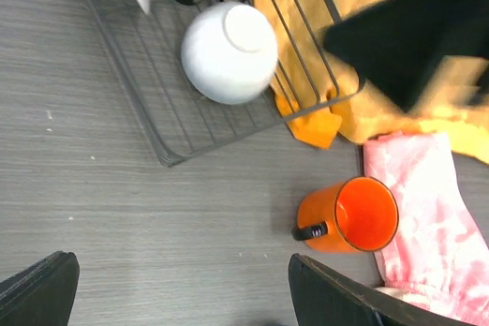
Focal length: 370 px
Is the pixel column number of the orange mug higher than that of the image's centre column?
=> yes
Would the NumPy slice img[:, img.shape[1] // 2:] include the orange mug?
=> yes
